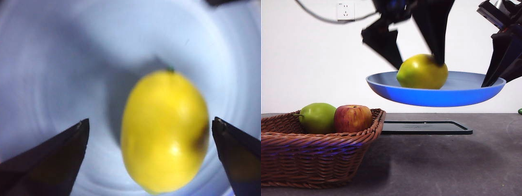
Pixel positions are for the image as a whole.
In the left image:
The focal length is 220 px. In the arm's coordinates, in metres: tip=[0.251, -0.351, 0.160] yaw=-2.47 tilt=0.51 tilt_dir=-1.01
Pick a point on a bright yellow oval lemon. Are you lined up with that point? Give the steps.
Bright yellow oval lemon: at (164, 130)
Spot straight below the gripper: (150, 124)
Offset right in the picture ≈ 0.010 m
Offset up in the picture ≈ -0.004 m
Picture right, in the arm's axes = (cos(yaw), sin(yaw)) = (cos(-2.47), sin(-2.47)) = (-0.783, -0.622)
Picture up, in the arm's axes = (-sin(yaw), cos(yaw)) = (0.622, -0.783)
Move = offset right × picture right + offset up × picture up = 0.010 × (-0.783, -0.622) + (-0.004) × (0.622, -0.783) = (-0.010, -0.003) m
Target = tip + move = (0.251, -0.351) + (-0.010, -0.003) = (0.241, -0.354) m
Length of the move = √((-0.010)² + (-0.003)²) = 0.010 m
Lined up (within 0.02 m)? 0.010 < 0.02, so yes
